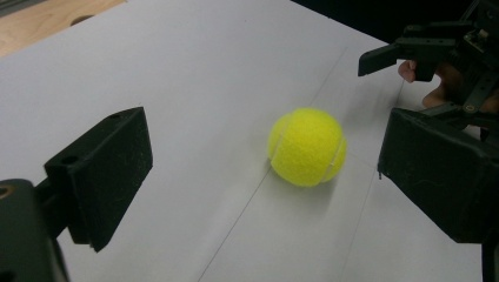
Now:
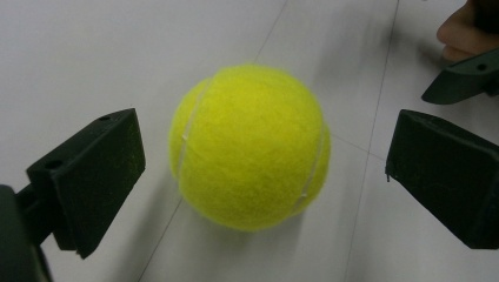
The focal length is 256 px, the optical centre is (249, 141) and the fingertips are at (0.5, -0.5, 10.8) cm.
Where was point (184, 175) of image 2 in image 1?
[279, 150]
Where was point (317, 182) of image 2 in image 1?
[339, 160]
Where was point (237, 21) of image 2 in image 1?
[296, 88]
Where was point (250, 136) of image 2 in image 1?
[310, 133]
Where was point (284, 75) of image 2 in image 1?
[325, 113]
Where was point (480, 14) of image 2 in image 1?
[447, 93]
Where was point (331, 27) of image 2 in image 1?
[354, 94]
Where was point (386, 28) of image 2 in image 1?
[393, 97]
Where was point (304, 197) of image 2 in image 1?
[331, 166]
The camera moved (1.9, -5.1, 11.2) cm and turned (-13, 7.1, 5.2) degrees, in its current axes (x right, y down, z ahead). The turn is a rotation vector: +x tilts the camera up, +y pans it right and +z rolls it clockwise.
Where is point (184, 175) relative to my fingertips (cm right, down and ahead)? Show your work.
Match in image 1: (279, 150)
Lens distortion: small
Without the rotation = (279, 150) rotated by (13, -7.1, -5.2) degrees = (245, 90)
Parallax in y = 90 - 175 = -85 px
Pixels from centre = 90 - 141 = -51 px
Depth = (focal length · move down - pixels from centre · move ahead) / parallax = (256 · (-5.1) - (-51) · 11.2) / (-85) = (-1305.6 - (-571.2)) / (-85) = -734.4 / (-85) = 8.6 cm
Right of the camera = (x - centre x) · depth / focal length = (184 - 249) · 8.6 / 256 = -2.2 cm
Down from the camera = (y - centre y) · depth / focal length = (175 - 141) · 8.6 / 256 = 1.1 cm
Offset = (right, down, depth) - fingertips = (-2.2, 1.1, 8.6) - (0.5, -0.5, 10.8) = (-2.7, 1.6, -2.2) cm
Between the fingers? maybe
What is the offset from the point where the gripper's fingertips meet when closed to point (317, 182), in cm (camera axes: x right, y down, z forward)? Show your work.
Match in image 1: (339, 160)
Lens distortion: small
Without the rotation = (339, 160) rotated by (13, -7.1, -5.2) degrees = (304, 95)
Parallax in y = 95 - 182 = -87 px
Pixels from centre = 95 - 141 = -46 px
Depth = (focal length · move down - pixels from centre · move ahead) / parallax = (256 · (-5.1) - (-46) · 11.2) / (-87) = (-1305.6 - (-515.2)) / (-87) = -790.4 / (-87) = 9.1 cm
Right of the camera = (x - centre x) · depth / focal length = (317 - 249) · 9.1 / 256 = 2.4 cm
Down from the camera = (y - centre y) · depth / focal length = (182 - 141) · 9.1 / 256 = 1.5 cm
Offset = (right, down, depth) - fingertips = (2.4, 1.5, 9.1) - (0.5, -0.5, 10.8) = (1.9, 2.0, -1.7) cm
Between the fingers? maybe
